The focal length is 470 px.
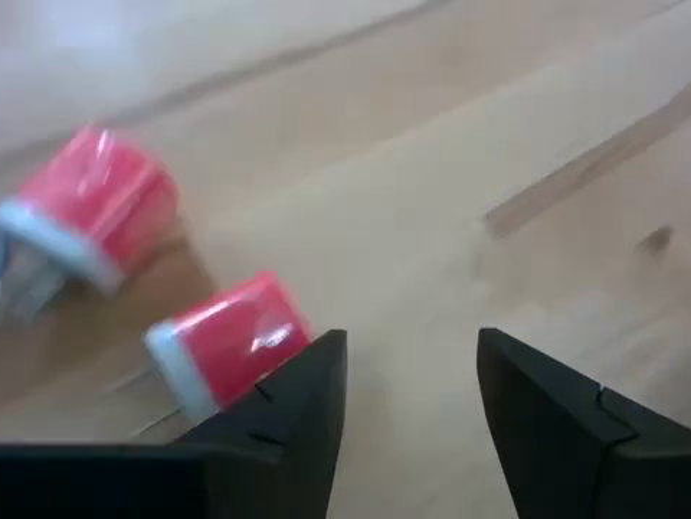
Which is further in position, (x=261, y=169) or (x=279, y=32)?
(x=279, y=32)

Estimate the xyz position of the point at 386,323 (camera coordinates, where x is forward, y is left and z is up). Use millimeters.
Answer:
(155, -14, -21)

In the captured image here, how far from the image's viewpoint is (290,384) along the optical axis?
7.6 centimetres

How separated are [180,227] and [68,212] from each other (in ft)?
0.13

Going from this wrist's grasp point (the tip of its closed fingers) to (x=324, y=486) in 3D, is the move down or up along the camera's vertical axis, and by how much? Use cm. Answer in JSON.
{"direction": "down", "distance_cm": 1.9}

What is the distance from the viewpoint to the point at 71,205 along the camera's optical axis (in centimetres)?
11.9

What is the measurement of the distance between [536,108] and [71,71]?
18.0cm

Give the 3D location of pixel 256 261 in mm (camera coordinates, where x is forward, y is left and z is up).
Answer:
(154, 29, -1)

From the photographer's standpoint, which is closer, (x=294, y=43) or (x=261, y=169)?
(x=261, y=169)

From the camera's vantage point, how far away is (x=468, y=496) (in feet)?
0.46

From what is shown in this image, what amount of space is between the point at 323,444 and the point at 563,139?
0.17m

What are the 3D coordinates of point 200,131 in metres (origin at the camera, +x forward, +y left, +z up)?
(0.166, 0.050, 0.044)

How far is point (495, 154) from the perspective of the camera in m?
0.19

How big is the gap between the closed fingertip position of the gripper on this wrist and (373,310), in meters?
0.05

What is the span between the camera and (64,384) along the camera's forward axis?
0.437 feet

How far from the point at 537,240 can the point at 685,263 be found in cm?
7.0

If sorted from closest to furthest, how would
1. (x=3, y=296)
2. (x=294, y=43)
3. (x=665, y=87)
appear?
(x=3, y=296) → (x=294, y=43) → (x=665, y=87)

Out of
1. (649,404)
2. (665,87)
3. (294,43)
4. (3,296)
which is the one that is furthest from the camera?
(665,87)

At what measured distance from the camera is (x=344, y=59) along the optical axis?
0.616 feet

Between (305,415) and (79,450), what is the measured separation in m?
0.03

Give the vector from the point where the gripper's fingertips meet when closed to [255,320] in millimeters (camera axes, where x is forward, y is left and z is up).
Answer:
(11, 39, 5)

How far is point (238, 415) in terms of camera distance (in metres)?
0.07

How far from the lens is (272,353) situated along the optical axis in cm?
11.9

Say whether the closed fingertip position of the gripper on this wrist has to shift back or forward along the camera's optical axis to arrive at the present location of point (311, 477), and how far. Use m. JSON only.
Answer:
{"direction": "back", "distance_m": 0.039}

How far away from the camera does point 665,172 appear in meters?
0.20

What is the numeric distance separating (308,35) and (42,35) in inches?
3.68
